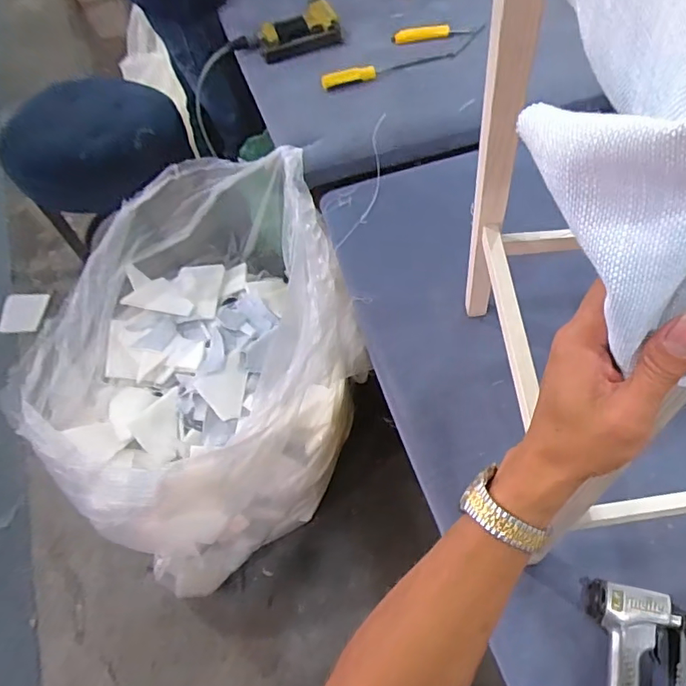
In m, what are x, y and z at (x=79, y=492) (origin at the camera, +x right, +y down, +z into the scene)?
(-0.548, 0.335, 1.198)

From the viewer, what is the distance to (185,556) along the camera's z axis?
1.301 meters

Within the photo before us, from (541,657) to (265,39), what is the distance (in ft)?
4.483

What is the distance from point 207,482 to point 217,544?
0.229 meters

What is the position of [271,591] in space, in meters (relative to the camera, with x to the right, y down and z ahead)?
(-0.193, 0.700, 1.421)

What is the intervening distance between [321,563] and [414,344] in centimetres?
85.8

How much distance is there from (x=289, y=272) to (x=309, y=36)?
586 mm

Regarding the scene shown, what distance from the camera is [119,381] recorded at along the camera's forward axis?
4.799 ft

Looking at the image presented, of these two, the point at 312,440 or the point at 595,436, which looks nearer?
the point at 595,436

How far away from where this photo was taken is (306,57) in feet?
4.446

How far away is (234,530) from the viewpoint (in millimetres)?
1299

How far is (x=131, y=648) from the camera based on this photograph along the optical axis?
1.377m

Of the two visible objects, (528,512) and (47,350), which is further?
(47,350)

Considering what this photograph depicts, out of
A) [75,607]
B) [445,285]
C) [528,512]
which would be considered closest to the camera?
[528,512]

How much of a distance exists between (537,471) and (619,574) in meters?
0.475

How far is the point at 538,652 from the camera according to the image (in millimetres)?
573

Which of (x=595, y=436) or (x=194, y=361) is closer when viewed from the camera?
(x=595, y=436)

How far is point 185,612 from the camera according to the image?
1.409m

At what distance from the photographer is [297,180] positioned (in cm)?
111.1

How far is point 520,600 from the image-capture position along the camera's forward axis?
610mm

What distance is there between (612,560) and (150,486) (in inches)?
38.14

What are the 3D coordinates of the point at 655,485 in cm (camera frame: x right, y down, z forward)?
(44.8, 20.4, 65.9)

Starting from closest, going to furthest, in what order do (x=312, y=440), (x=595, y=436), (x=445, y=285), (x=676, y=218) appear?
(x=676, y=218), (x=595, y=436), (x=445, y=285), (x=312, y=440)
